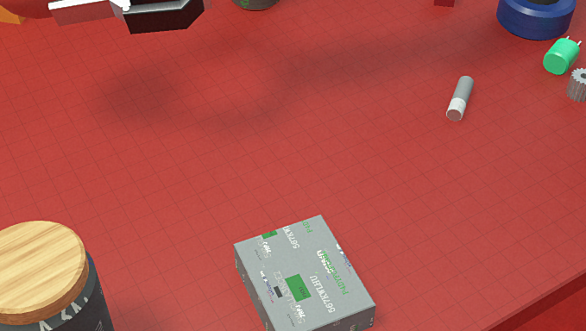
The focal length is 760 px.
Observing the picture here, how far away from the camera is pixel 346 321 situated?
0.506m

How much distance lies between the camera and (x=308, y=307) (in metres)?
0.506

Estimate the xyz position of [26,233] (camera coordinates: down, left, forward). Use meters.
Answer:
(0.039, 0.153, 0.440)

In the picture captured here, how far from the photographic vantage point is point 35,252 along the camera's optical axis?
43.1 cm

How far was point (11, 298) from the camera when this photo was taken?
0.409 m

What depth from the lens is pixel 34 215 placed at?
0.597 meters

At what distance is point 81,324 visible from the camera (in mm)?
435

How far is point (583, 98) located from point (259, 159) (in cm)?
30.6

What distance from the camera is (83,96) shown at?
69.5cm

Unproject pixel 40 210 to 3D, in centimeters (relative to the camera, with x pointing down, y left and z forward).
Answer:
(3.6, 19.8, 60.0)

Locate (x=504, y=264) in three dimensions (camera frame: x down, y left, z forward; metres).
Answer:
(0.074, -0.159, 0.565)

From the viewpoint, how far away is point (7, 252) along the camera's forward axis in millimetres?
431

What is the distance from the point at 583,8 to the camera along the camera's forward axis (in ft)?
2.624
